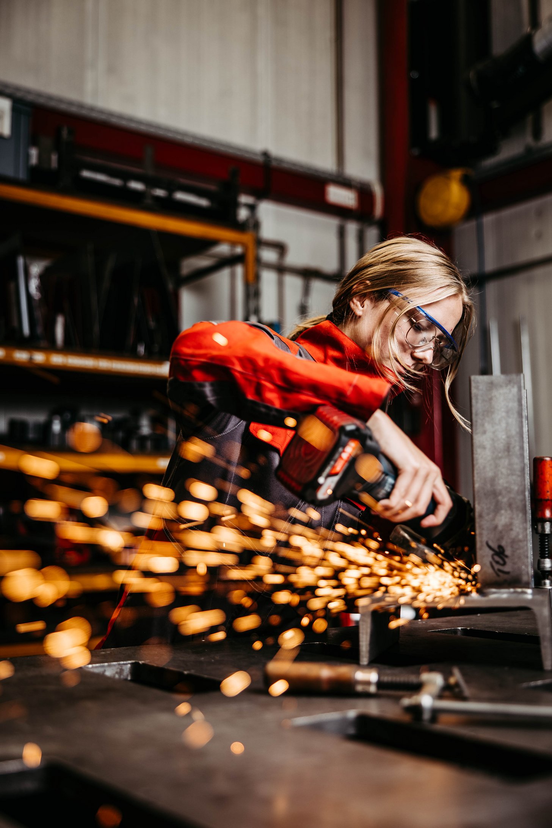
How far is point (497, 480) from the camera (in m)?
1.06
